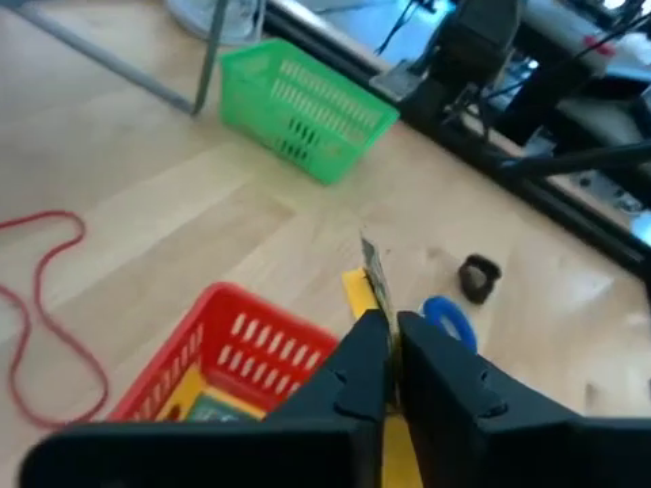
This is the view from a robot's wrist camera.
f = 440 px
what's the real distance the point at [606, 363] to the point at [612, 156]
[cm] A rough figure will do. -> 25
what's the real distance the point at [427, 164] to the point at [437, 395]
[cm] A rough figure will do. -> 48
what's the real distance the point at [133, 174] to the point at [303, 227]
[cm] A rough figure will do. -> 13
Between the point at [437, 395] and the point at [258, 292], which is further from where the shot was taken? -> point at [258, 292]
Compare the depth of the point at [606, 363] and the point at [133, 174]. Which is farther? -> point at [606, 363]
What depth would a depth sensor at the camera report for the point at [303, 227], in cm? A rough figure will do. -> 36
Tell me the distance from the viewpoint to the point at [612, 156]. [cm] A rough figure will do. -> 49
